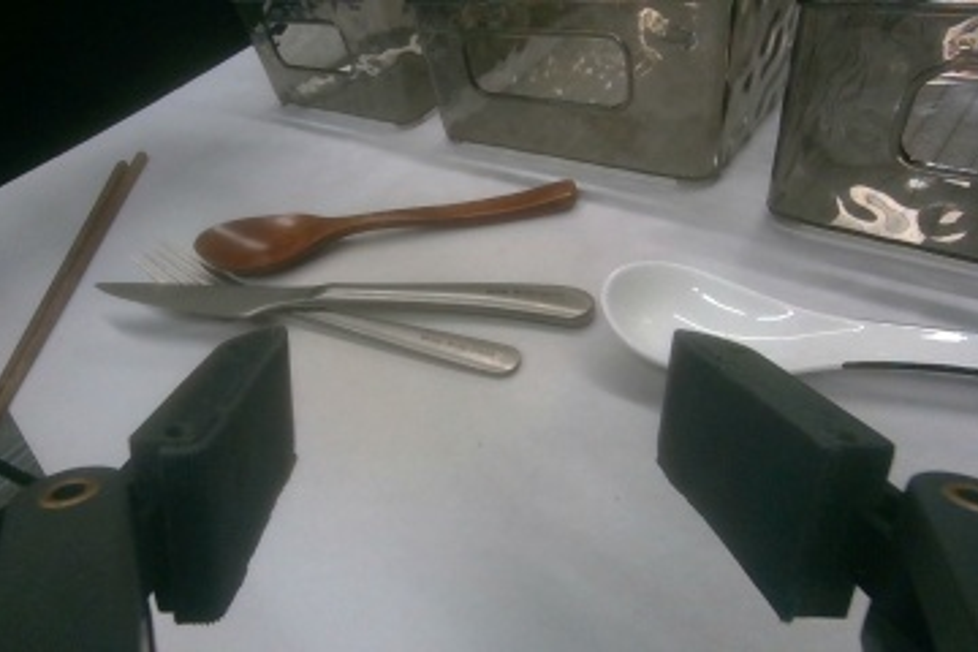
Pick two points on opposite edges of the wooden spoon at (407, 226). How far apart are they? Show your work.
Real size ≈ 17.1 cm
Endpoints: (200, 253), (567, 207)
Apparent size = √((567 − 200)² + (253 − 207)²) = 370 px
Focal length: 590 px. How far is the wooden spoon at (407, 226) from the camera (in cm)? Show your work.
Depth = focal length × real size / apparent size = 590 × 17.1 / 370 = 27.3 cm
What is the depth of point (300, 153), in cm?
37.2
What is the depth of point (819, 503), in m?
0.066
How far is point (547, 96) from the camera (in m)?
0.265
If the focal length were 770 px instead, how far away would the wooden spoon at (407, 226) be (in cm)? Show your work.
Depth = focal length × real size / apparent size = 770 × 17.1 / 370 = 35.6 cm
